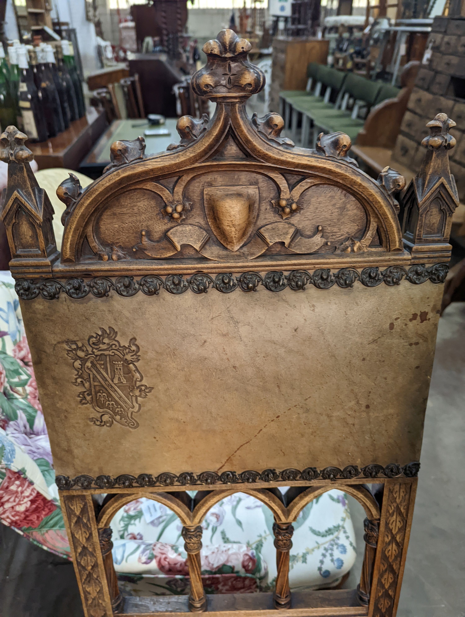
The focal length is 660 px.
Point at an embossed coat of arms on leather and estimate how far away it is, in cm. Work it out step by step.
Pixel: (108, 378)
Edge pixels: (93, 336), (128, 427)
Span in pixels = √((128 - 93)² + (427 - 336)²) = 97 px
Actual span ≈ 11.8 cm
Depth = focal length · actual span / span in pixels = 660 · 11.8 / 97 = 80.3 cm
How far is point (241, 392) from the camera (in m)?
0.808
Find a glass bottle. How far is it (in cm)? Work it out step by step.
Pixel: (31, 100)
Edge pixels: (21, 45), (38, 141)
Span in pixels = √((38 - 21)² + (141 - 45)²) = 97 px
Actual span ≈ 28.1 cm
Depth = focal length · actual span / span in pixels = 660 · 28.1 / 97 = 191.2 cm
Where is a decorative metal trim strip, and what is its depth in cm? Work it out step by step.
Pixel: (228, 282)
Edge pixels: (15, 288), (447, 269)
Span in pixels = √((447 - 15)² + (288 - 269)²) = 432 px
Actual span ≈ 49.6 cm
Depth = focal length · actual span / span in pixels = 660 · 49.6 / 432 = 75.8 cm
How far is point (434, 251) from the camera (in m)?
0.745
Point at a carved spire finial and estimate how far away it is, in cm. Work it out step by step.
Pixel: (431, 195)
Edge pixels: (424, 257), (442, 113)
Span in pixels = √((442 - 424)² + (257 - 113)²) = 145 px
Actual span ≈ 15.9 cm
Depth = focal length · actual span / span in pixels = 660 · 15.9 / 145 = 72.4 cm
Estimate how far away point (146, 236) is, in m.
0.741
